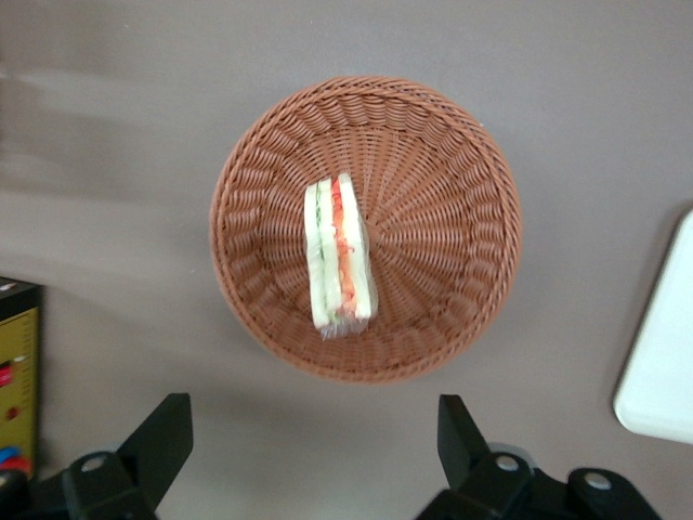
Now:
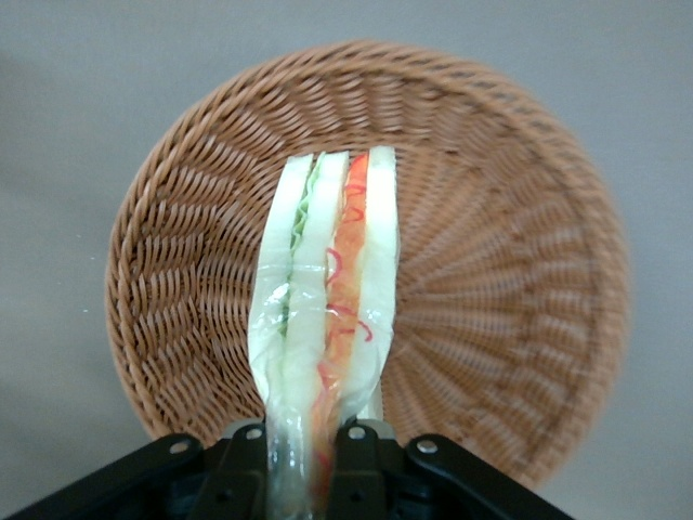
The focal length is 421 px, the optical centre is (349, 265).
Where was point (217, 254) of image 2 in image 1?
[269, 219]
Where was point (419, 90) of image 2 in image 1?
[372, 99]
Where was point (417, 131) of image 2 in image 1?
[377, 121]
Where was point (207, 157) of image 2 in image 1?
[256, 160]
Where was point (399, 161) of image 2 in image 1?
[371, 142]
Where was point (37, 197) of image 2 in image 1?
[154, 204]
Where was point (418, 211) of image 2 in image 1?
[387, 171]
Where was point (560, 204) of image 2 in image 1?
[468, 151]
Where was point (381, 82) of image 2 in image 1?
[349, 99]
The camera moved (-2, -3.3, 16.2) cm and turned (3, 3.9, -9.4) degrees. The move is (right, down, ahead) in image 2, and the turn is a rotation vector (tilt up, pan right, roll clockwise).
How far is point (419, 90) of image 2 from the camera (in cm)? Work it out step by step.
Match in image 1: (372, 99)
Lens distortion: small
With the camera's turn undone = (372, 99) rotated by (-3, -3.9, 9.4) degrees = (368, 128)
Shift in x = 368 − 419 = -51 px
Pixels from centre = 368 − 349 = 19 px
Depth = (focal length × move right − pixels from centre × move ahead) / shift = (421 × (-2) − 19 × 16.2) / (-51) = (-842 − 307.8) / (-51) = -1149.8 / (-51) = 22.5 cm
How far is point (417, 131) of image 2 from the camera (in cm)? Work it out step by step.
Match in image 1: (377, 121)
Lens distortion: small
With the camera's turn undone = (377, 121) rotated by (-3, -3.9, 9.4) degrees = (369, 150)
Shift in x = 369 − 417 = -48 px
Pixels from centre = 369 − 349 = 20 px
Depth = (focal length × move right − pixels from centre × move ahead) / shift = (421 × (-2) − 20 × 16.2) / (-48) = (-842 − 324) / (-48) = -1166 / (-48) = 24.3 cm
